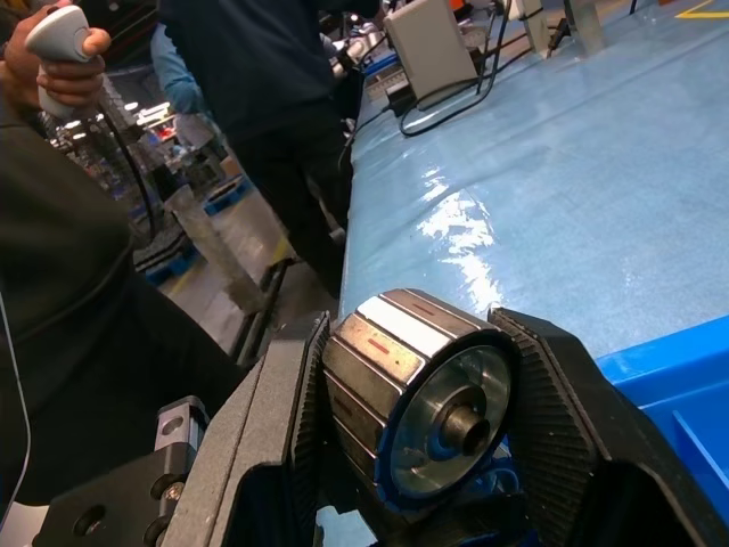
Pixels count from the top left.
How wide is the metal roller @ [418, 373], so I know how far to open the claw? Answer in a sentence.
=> A grasp on the metal roller @ [418, 373] requires a jaw opening of about 32mm.
